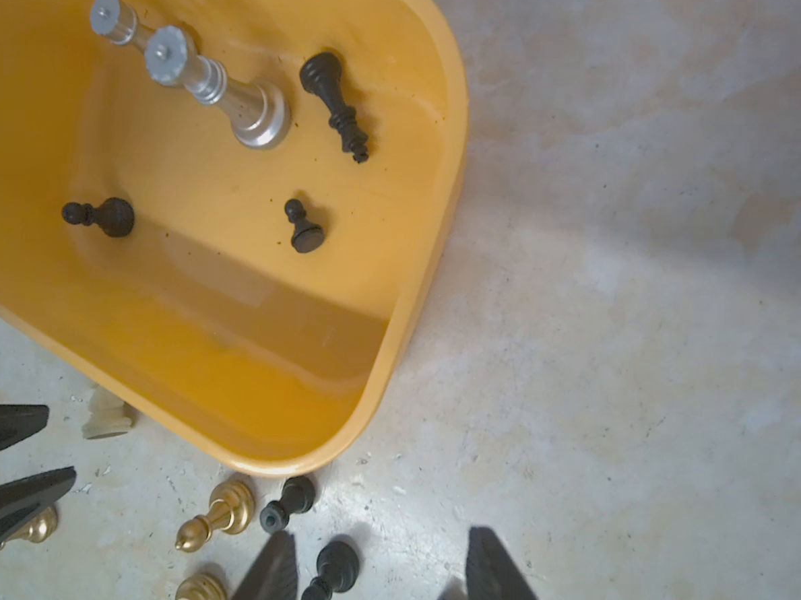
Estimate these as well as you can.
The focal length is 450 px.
**Question:** tell me up or down in the wrist image to point at the small black pawn near (x=339, y=562)
**Answer:** Down

**Question:** In the direction the gripper is pointing, how far off is the small black pawn near (x=339, y=562)? No need to be exact.
**Answer:** 0.07 m

**Question:** If you want to line up with the small black pawn near (x=339, y=562), is it a left or a right move?
**Answer:** Left

